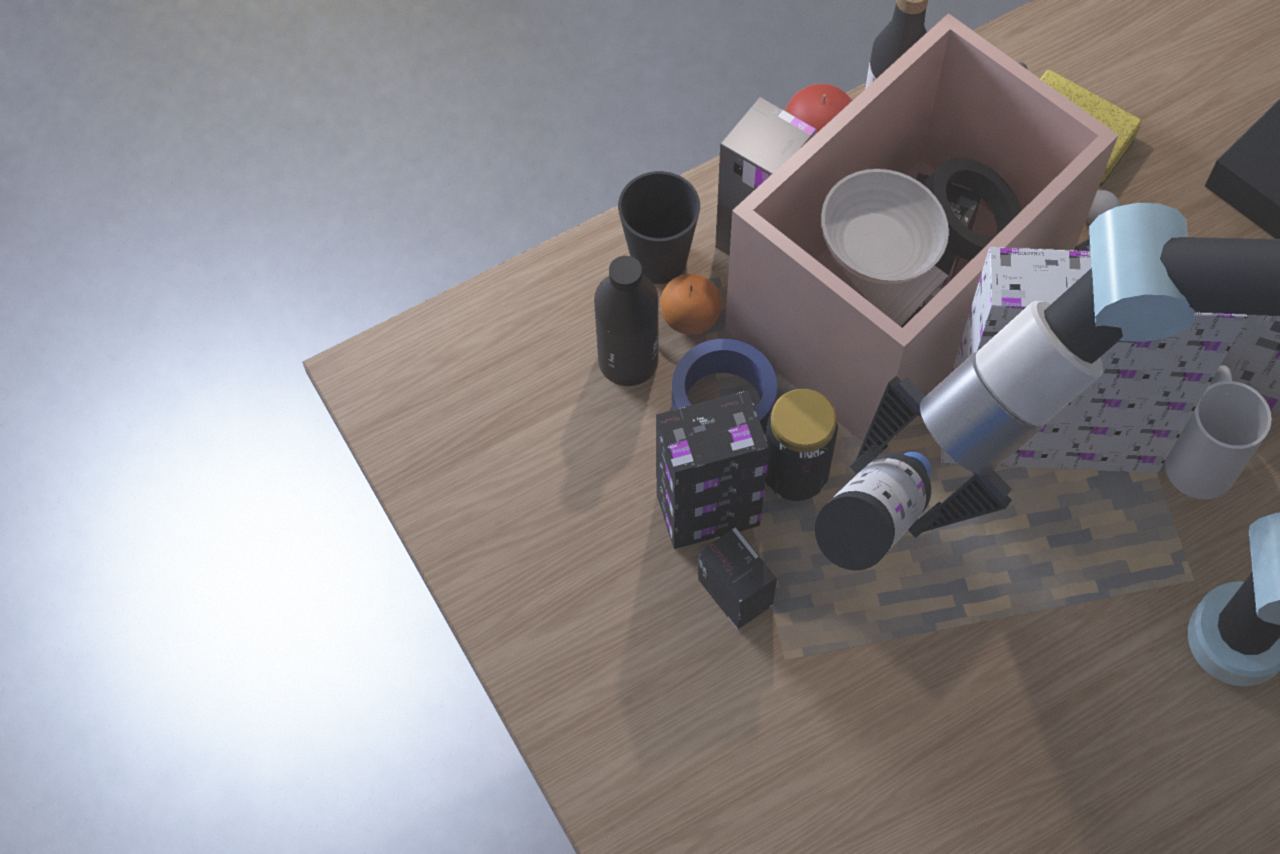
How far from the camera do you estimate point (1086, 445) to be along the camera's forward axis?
68.85 inches

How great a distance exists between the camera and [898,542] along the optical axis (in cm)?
176.7

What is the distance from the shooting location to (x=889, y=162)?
1.877 meters

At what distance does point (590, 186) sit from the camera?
3.063 m

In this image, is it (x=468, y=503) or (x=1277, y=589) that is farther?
(x=468, y=503)

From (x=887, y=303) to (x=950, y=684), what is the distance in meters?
0.354

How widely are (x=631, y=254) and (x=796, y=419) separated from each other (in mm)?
282

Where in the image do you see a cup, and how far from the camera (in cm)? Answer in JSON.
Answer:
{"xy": [659, 217], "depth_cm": 188.5}

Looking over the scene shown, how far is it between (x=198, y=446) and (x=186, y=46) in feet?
2.492

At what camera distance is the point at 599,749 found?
5.525ft

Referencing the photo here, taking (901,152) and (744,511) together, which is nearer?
(744,511)

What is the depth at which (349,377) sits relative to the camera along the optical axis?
1.850 m

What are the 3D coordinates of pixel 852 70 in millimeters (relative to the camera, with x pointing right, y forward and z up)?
(358, 3157, 601)

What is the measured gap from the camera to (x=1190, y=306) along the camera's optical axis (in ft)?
4.312

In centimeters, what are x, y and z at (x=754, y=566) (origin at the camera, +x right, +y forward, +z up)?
(10.3, 168.2, -12.5)

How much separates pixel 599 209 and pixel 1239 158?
4.387 feet

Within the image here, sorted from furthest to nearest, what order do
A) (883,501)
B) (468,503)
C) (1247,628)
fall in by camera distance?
(468,503) > (1247,628) > (883,501)

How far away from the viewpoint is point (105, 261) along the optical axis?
3.011 meters

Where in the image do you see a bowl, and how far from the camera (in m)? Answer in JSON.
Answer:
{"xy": [884, 226], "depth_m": 1.739}
